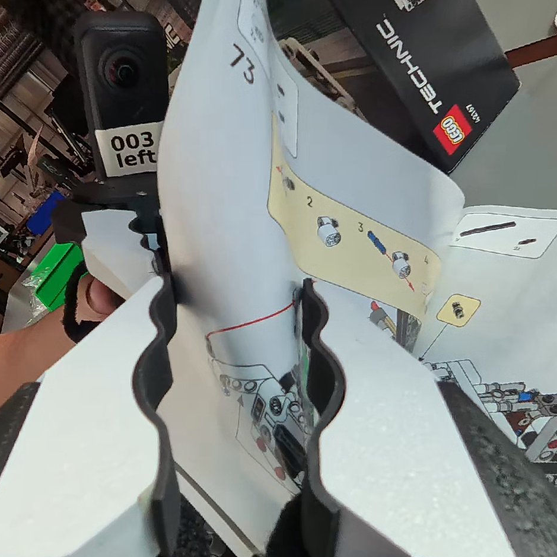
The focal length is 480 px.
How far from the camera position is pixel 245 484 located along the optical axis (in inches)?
5.93

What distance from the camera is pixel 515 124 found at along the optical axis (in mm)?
291

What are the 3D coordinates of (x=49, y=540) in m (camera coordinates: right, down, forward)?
(-0.031, 0.036, 0.059)

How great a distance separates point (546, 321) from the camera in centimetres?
19.0

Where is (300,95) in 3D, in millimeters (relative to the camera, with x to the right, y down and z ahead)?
(6, -60, 170)

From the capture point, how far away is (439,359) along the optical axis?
21.0cm

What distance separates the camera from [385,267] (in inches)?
7.91

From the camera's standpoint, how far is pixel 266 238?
136 millimetres

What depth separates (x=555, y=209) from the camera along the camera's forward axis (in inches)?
8.73

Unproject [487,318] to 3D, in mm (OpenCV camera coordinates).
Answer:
(87, 19, 208)

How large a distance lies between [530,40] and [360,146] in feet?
0.73

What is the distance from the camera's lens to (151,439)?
3.01 inches

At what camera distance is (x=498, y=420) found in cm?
17.4
